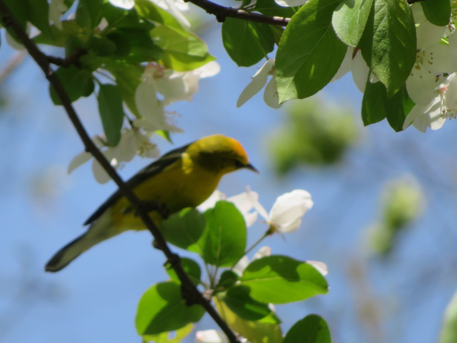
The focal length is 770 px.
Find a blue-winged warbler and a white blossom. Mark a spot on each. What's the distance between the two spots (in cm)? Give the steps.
Blue-winged warbler: at (163, 189), depth ≈ 41.0 cm
White blossom: at (116, 153), depth ≈ 32.6 cm
Difference across the image ≈ 2.2 cm
Depth difference = 41.0 - 32.6 = 8.4 cm
Straight-line distance = √(difference across the image² + depth difference²) = √(2.2² + 8.4²) = 8.7 cm
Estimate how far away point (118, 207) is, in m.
0.420
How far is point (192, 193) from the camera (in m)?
0.412
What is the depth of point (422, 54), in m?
0.250
